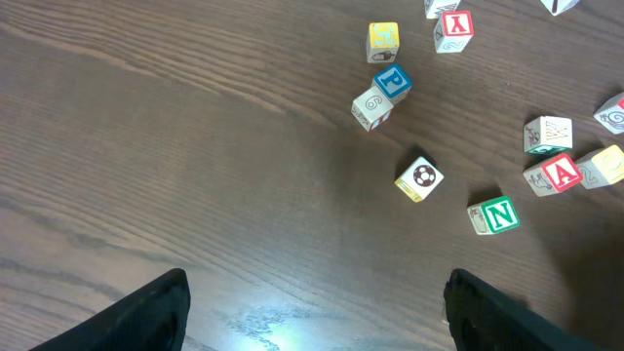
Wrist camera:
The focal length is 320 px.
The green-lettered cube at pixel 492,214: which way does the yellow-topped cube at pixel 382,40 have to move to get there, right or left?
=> right
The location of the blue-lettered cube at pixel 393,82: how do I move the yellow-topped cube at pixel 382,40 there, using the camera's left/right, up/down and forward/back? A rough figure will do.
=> 0 inches to the right, then 2 inches down, then 0 inches back
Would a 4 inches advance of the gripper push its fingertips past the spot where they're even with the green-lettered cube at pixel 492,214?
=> nope
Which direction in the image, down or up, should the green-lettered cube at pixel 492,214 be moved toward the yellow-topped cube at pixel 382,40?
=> up
